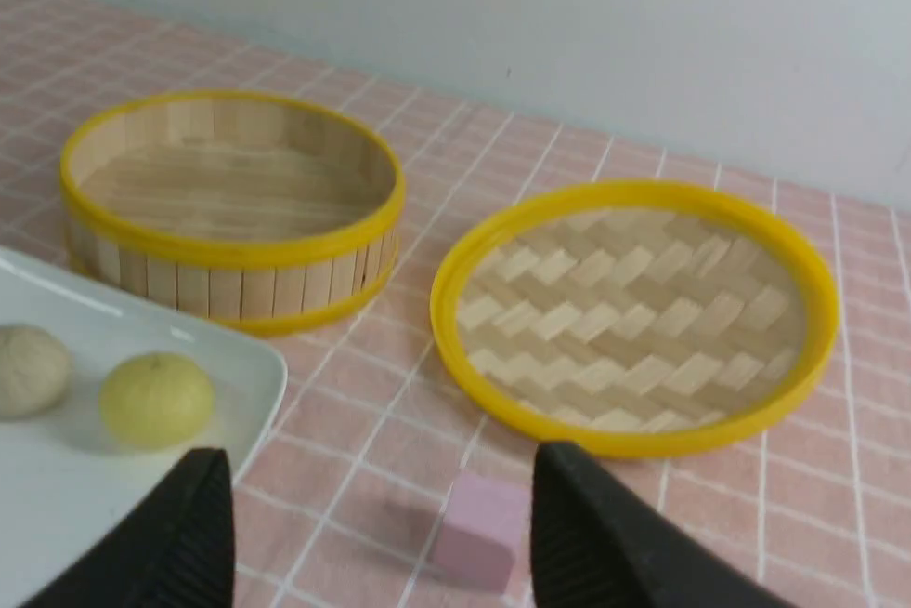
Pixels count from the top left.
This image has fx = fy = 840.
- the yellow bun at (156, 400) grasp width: 5.4 centimetres
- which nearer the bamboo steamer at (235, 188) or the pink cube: the pink cube
